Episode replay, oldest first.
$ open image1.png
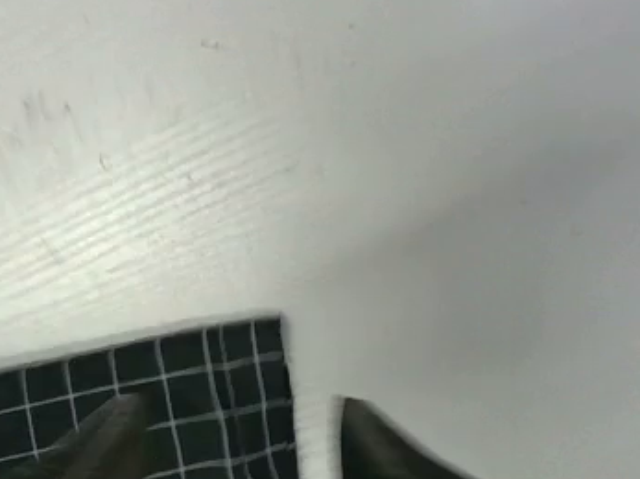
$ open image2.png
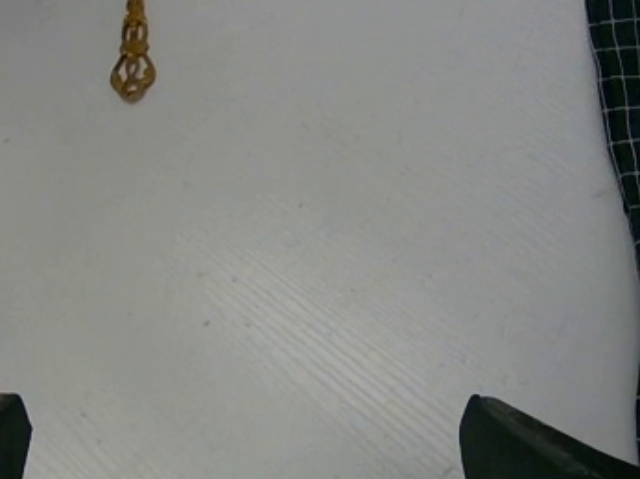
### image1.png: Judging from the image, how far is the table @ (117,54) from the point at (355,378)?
5.3 inches

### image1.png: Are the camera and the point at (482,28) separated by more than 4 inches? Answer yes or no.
Yes

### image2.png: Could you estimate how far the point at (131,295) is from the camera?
13.9 inches

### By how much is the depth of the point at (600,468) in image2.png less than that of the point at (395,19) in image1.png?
5.4 inches

